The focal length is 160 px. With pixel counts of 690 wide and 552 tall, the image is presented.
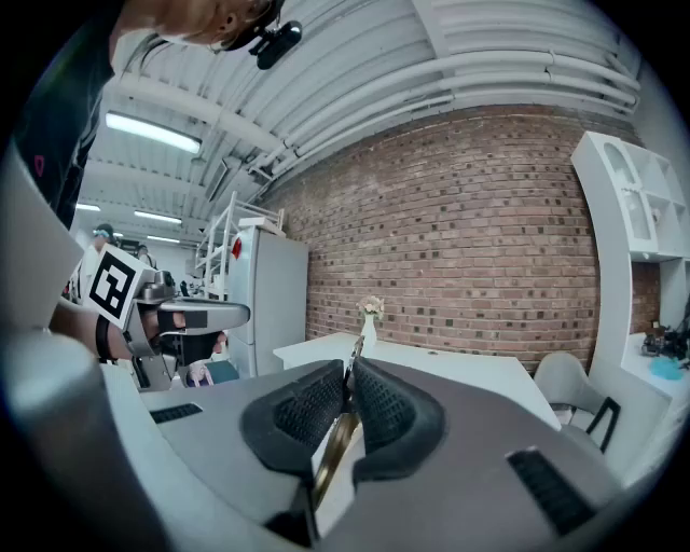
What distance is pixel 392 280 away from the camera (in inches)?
44.65

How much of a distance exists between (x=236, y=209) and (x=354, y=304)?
1.662m

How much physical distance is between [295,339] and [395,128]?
2195 mm

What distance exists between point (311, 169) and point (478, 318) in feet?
7.426

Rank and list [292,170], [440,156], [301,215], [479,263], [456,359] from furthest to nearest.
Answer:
[292,170] > [301,215] > [440,156] > [479,263] > [456,359]

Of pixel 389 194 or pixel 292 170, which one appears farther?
pixel 292 170

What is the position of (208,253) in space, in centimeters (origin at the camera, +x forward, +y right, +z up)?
(197.8, -204.1, 32.8)

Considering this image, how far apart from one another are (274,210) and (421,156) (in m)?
2.052

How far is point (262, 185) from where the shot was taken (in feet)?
7.249

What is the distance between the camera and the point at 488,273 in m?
0.786

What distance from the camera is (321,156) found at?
1.730 meters

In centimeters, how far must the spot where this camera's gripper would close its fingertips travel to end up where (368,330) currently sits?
97.5

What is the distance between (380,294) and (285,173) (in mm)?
2292

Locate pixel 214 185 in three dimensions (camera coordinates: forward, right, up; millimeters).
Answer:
(2102, -2250, 1530)

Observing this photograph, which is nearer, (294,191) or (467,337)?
(467,337)

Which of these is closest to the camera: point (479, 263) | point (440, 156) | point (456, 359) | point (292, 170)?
point (456, 359)

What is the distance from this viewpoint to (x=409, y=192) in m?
1.106

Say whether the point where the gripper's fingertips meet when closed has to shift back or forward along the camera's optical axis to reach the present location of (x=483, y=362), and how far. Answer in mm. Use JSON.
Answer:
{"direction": "forward", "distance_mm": 541}

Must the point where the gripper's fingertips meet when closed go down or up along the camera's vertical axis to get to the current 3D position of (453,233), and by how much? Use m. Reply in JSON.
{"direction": "up", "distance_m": 0.327}

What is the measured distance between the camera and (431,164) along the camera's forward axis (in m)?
1.007

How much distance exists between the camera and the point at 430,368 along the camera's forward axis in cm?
68.6

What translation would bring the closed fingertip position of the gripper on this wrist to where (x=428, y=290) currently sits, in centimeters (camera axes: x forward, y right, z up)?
(88.4, 53.7, -4.1)

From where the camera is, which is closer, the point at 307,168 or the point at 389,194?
the point at 389,194

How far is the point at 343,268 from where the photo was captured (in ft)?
4.578

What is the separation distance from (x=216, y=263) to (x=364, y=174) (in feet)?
7.918

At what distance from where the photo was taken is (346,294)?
4.454ft

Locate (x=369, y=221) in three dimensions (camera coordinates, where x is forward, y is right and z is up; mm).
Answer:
(1286, 183, 446)
